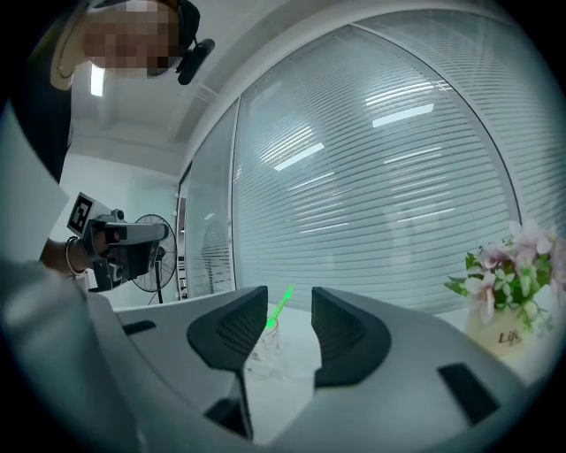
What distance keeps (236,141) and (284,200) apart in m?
0.629

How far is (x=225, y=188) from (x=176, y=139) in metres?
2.594

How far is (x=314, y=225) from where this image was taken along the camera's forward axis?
431mm

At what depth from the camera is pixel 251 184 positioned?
2.119ft

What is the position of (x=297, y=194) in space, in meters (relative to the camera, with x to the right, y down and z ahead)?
(0.047, -0.108, 0.480)

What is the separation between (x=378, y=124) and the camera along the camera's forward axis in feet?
1.015

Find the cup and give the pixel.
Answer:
(263, 347)

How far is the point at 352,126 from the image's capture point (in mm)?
363

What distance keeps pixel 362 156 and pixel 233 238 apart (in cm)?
66.5

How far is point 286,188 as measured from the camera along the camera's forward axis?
20.23 inches

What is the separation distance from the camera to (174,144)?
198.2 cm

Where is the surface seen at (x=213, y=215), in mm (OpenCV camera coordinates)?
(-489, -57, 854)

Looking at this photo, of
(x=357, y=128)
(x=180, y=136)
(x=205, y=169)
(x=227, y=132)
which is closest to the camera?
(x=357, y=128)

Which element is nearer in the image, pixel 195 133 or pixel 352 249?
pixel 352 249

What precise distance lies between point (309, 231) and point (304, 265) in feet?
0.390

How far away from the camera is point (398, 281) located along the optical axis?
26.8 centimetres

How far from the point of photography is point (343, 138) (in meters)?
0.383

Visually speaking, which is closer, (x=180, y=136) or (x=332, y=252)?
(x=332, y=252)
